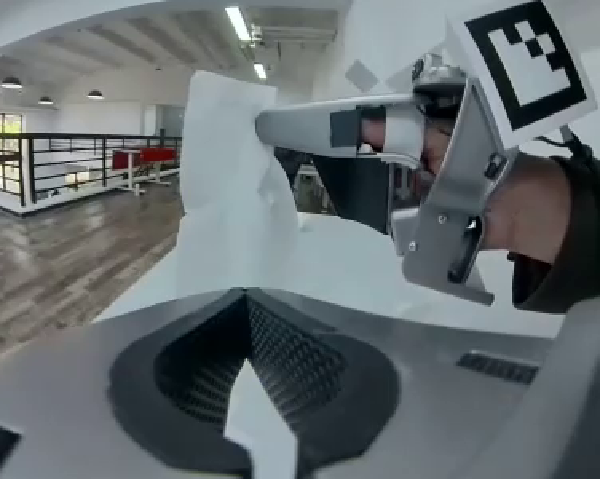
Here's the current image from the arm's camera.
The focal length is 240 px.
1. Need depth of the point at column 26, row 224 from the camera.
1589 mm
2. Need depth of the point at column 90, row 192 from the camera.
2765 mm
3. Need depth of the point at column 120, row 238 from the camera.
1995 mm
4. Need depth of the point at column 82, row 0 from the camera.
889 mm
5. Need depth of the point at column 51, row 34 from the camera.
1039 mm
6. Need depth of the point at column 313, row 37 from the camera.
2875 mm
